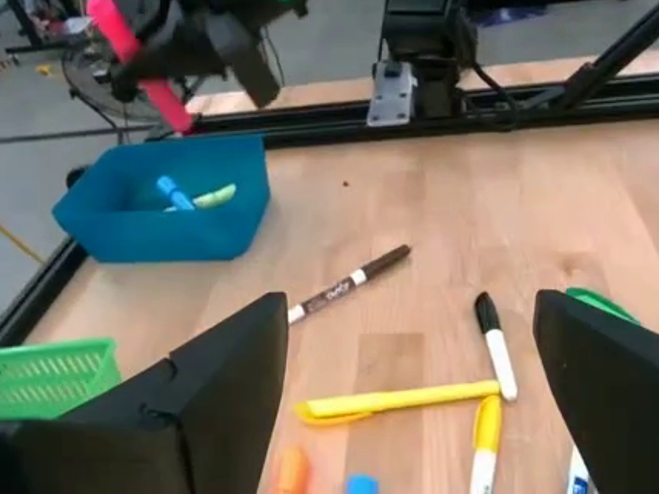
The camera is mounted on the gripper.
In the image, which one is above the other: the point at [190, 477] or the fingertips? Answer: In the image, the fingertips are above the point at [190, 477].
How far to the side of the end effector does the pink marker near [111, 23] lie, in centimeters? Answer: That's 18 cm to the left.
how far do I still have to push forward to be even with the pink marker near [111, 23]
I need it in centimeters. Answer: Close to 26 cm.
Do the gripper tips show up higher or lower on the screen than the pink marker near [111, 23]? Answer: The gripper tips are lower in the photo.
